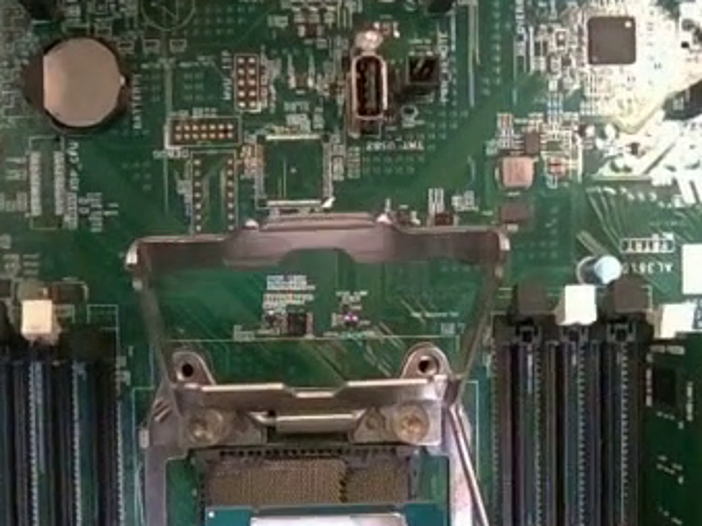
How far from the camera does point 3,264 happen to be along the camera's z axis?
0.605ft

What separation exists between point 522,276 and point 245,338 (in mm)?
66

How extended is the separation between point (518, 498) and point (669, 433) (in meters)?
0.036

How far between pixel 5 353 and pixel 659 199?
153mm

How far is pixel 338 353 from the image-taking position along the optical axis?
0.623ft

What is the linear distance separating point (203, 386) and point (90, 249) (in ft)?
0.137

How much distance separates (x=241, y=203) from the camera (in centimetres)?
19.0

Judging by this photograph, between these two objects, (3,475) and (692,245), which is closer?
(3,475)

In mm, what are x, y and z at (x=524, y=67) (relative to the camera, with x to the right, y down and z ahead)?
(40, -45, 198)

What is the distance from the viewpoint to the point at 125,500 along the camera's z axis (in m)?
0.182

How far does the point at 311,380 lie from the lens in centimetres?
18.9

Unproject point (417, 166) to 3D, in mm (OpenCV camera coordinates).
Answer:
(15, -22, 195)

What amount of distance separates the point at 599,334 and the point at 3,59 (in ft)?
0.489

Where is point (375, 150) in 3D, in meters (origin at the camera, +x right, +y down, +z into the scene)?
(0.005, -0.026, 0.194)

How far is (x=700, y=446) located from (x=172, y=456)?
0.365 feet

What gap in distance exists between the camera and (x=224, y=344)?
188mm

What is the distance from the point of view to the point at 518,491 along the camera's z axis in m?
0.189

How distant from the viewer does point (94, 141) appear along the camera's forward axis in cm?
18.8

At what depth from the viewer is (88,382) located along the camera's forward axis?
7.16 inches

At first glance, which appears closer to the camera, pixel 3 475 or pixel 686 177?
pixel 3 475
